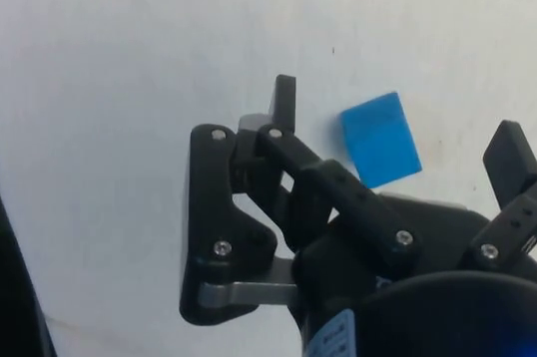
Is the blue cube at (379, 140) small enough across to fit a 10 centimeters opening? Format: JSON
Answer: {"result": true}
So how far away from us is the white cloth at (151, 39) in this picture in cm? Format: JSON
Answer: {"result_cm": 46.7}
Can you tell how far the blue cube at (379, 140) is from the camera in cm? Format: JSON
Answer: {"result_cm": 46.2}
